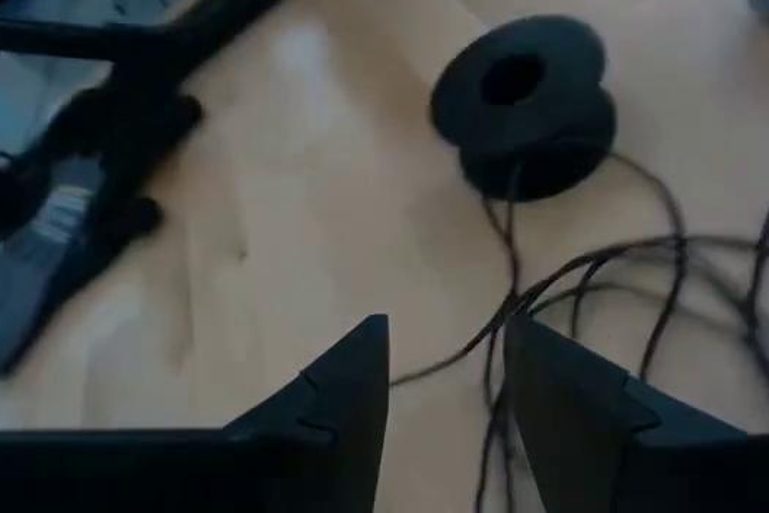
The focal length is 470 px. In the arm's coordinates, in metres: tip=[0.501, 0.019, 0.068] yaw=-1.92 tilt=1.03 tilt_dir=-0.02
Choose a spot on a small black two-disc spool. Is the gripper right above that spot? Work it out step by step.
Small black two-disc spool: at (522, 105)
Going straight down, the gripper lands at: (522, 401)
Offset right in the image ≈ 0.024 m
Offset up in the image ≈ 0.094 m
Image right, in the arm's axes = (cos(yaw), sin(yaw)) = (cos(-1.92), sin(-1.92)) = (-0.342, -0.940)
Image up, in the arm's axes = (-sin(yaw), cos(yaw)) = (0.940, -0.342)
Move = offset right × image right + offset up × image up = 0.024 × (-0.342, -0.940) + 0.094 × (0.940, -0.342) = (0.080, -0.055) m
Target = tip + move = (0.501, 0.019) + (0.080, -0.055) = (0.581, -0.036) m
Length of the move = √(0.080² + (-0.055)²) = 0.097 m
Lined up (within 0.02 m)? 0.097 ≥ 0.02, so no
